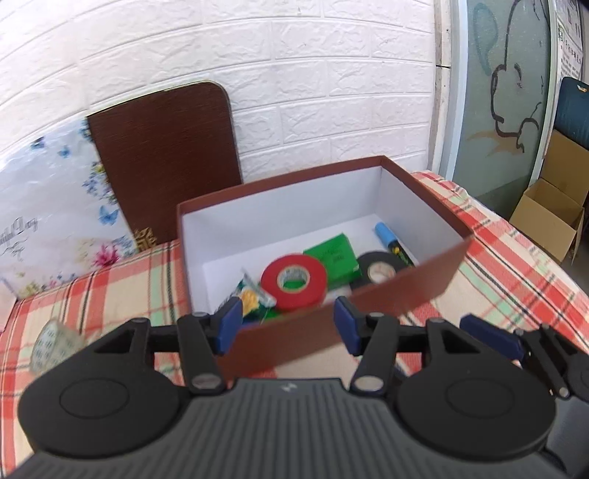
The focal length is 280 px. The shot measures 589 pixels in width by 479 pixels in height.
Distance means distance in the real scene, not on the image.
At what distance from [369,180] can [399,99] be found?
26.9cm

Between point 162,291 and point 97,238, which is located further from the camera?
point 97,238

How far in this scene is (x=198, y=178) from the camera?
1.318 ft

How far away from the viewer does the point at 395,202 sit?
1.172 feet

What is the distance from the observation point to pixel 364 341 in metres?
0.092

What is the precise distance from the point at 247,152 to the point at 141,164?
0.173 m

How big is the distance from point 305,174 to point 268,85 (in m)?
0.178

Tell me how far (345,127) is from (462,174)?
45.9cm

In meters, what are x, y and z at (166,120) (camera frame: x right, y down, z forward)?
(-0.169, -0.165, 0.336)

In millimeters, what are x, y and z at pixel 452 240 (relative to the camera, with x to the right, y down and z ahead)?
(185, 4, 267)

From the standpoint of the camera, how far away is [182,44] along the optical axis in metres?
0.299

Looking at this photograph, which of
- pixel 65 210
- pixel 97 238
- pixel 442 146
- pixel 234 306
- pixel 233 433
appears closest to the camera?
pixel 233 433

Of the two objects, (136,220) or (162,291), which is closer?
(162,291)

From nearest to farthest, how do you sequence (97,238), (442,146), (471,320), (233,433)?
(233,433) → (471,320) → (97,238) → (442,146)

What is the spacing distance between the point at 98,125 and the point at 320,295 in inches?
14.45

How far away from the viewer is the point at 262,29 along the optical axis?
329 millimetres

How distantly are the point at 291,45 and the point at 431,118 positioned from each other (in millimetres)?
394

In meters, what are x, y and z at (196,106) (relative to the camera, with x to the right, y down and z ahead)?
(-0.128, -0.186, 0.344)

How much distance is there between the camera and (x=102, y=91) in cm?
28.5

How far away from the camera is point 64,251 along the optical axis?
354 millimetres

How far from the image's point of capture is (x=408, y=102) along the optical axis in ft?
1.645

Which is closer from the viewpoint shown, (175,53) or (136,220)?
(175,53)

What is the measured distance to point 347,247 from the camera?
1.076 ft
